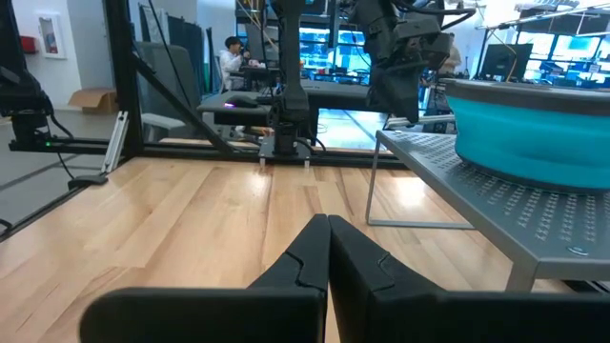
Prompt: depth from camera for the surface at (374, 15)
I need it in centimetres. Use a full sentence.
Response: The range from the camera to the surface at (374, 15) is 43.7 centimetres.

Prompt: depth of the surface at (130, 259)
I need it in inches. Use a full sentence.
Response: Looking through the camera, the surface at (130, 259) is about 15.1 inches away.

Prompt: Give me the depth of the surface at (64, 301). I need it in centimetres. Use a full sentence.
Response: Along the camera's viewing axis, the surface at (64, 301) is 31.2 centimetres out.

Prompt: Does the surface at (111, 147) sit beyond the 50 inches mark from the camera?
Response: no

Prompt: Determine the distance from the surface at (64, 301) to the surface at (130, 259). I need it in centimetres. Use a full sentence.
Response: The Euclidean distance from the surface at (64, 301) to the surface at (130, 259) measures 7.9 centimetres.

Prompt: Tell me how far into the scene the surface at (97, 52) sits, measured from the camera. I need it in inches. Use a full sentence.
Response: From where the picture was taken, the surface at (97, 52) is about 167.4 inches away.

